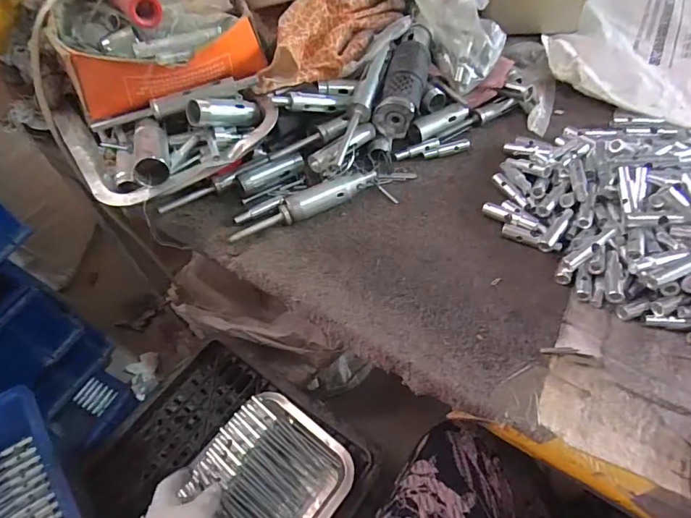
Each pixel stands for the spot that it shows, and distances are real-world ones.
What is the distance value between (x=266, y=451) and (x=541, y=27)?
25.69 inches

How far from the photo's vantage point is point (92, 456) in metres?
0.610

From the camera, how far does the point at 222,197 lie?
1.495 ft

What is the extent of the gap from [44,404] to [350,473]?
21.11 inches

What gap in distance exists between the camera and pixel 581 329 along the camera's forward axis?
33.8 centimetres

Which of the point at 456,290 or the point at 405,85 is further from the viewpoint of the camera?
the point at 405,85

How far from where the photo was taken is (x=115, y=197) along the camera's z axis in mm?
388

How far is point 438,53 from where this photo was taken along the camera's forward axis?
0.504 m

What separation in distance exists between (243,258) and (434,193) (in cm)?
19.6

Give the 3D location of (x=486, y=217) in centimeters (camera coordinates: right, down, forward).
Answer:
(13.2, -3.9, 41.6)

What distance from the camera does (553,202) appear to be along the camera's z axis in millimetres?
392

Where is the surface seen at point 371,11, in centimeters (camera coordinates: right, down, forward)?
(2.9, -27.2, 48.8)

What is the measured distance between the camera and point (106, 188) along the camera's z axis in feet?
1.283

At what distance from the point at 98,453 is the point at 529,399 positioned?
0.586 metres

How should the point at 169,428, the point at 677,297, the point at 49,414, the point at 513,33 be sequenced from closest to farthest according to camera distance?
the point at 677,297 < the point at 513,33 < the point at 169,428 < the point at 49,414

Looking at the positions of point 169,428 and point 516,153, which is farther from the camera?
point 169,428

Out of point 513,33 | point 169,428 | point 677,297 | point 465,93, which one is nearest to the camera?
point 677,297

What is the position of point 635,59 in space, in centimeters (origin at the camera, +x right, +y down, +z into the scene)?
(35.2, -24.2, 53.8)

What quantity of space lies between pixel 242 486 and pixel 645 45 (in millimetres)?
748

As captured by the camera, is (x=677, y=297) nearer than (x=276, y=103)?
Yes

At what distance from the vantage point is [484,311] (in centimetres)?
35.5

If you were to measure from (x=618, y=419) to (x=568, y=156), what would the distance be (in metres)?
0.245

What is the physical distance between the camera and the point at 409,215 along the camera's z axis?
424 mm
